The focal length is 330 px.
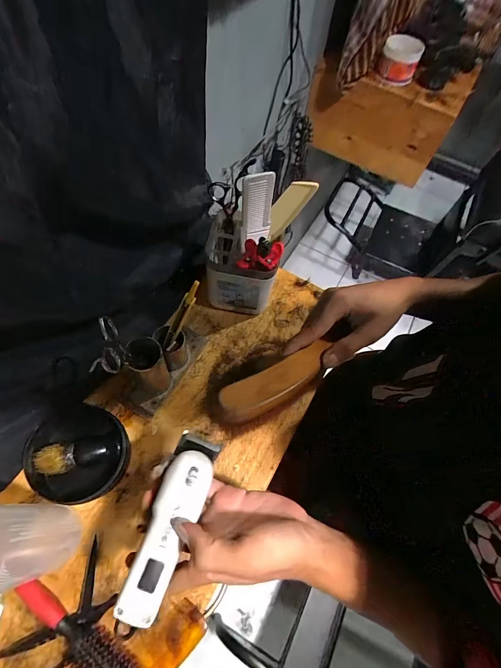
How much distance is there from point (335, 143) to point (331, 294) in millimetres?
738

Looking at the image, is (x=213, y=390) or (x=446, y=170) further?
(x=446, y=170)

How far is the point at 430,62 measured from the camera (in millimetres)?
816

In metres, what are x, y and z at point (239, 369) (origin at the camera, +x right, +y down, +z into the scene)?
(-0.016, 0.049, 0.433)

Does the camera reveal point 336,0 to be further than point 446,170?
No

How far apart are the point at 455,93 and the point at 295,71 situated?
40.1cm

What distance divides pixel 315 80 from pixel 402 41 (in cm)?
19.1

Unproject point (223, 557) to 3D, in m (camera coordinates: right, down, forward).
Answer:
(-0.018, 0.146, 0.202)

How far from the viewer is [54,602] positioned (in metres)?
0.285

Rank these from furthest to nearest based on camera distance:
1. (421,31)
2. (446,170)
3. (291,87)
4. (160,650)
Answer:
(446,170)
(421,31)
(291,87)
(160,650)

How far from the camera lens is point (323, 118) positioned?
87.1 cm

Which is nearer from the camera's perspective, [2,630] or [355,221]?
[2,630]

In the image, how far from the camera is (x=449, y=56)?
2.770 feet

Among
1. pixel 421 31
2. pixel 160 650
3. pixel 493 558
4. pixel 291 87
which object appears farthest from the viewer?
pixel 421 31

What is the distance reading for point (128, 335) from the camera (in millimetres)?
402

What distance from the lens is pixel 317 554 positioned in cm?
23.1

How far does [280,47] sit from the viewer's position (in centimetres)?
67.5

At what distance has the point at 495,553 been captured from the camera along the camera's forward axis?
0.190 meters

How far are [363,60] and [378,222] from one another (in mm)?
999

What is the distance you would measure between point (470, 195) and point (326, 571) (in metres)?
1.823

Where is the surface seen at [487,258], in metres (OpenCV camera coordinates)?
(0.838, -0.262, 1.218)

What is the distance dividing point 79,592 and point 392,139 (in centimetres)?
107.8

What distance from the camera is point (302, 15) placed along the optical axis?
2.157ft
